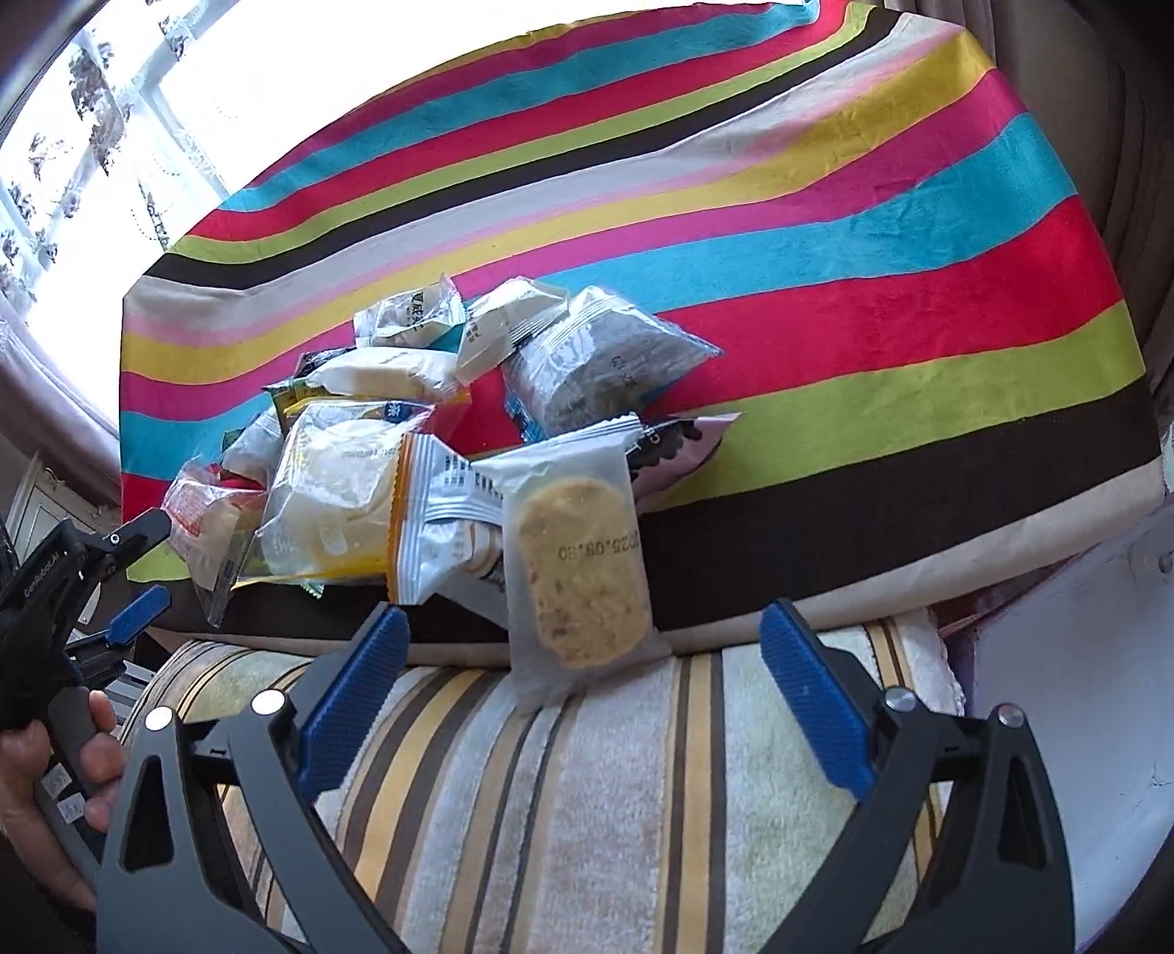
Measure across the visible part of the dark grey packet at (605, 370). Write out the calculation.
Actual size ≈ 5.3 cm
Endpoints: (563, 311), (635, 412)
Size in the image = √((635 − 563)² + (412 − 311)²) = 124 px
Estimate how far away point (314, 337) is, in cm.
34.2
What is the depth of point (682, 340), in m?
0.167
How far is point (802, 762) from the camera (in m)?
0.091
